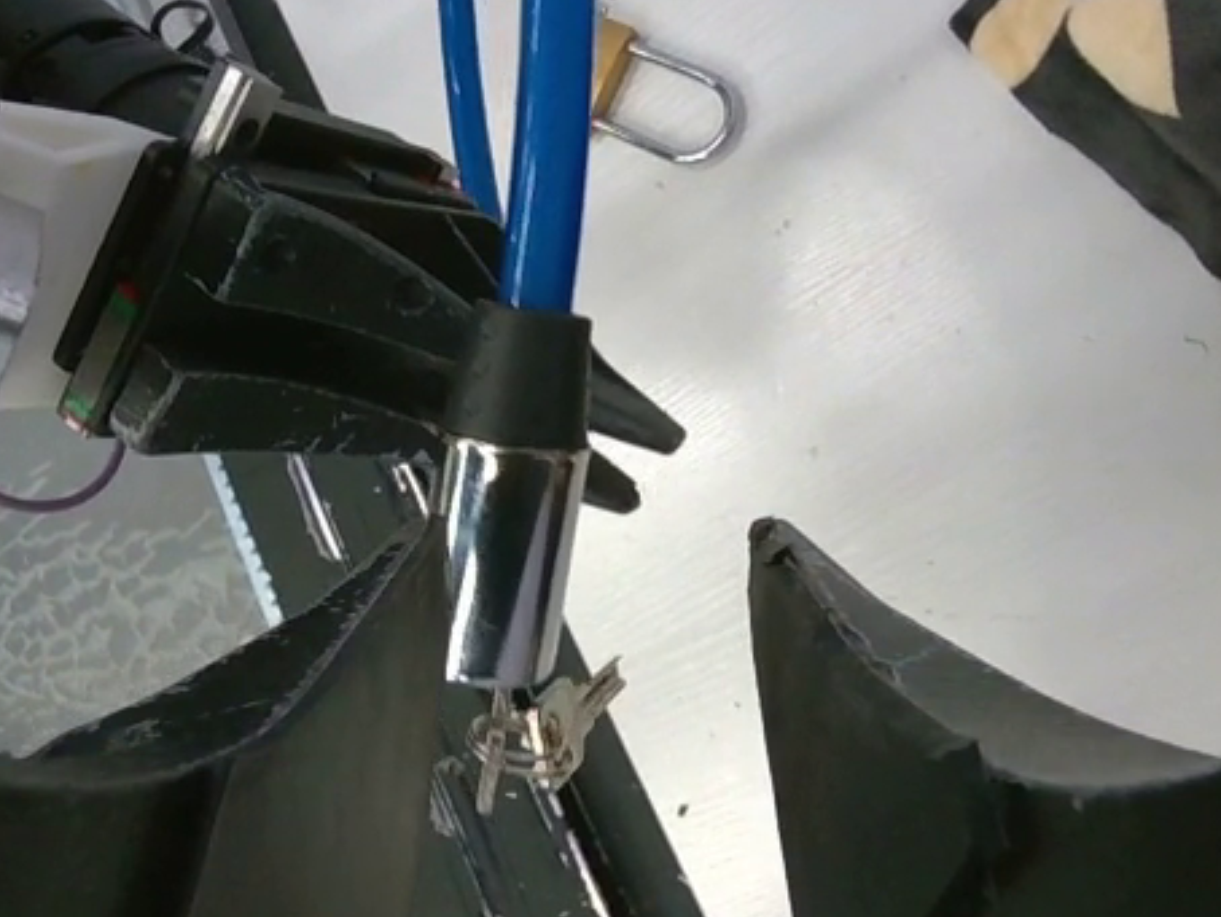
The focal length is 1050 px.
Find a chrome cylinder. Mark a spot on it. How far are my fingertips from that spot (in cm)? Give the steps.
Where the fingertips would meet: at (599, 539), depth ≈ 14.9 cm
Chrome cylinder: at (509, 498), depth ≈ 15.9 cm
Forward = object depth - fingertip depth = 15.9 - 14.9 = 1.0 cm
Right of the fingertips ≈ -1.4 cm
Down from the fingertips ≈ -0.5 cm
Distance = sqrt(forward^2 + right^2 + down^2) = sqrt(1.0^2 + (-1.4)^2 + (-0.5)^2) = 1.8 cm
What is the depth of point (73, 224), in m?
0.18
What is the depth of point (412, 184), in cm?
24.6
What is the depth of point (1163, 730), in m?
0.41
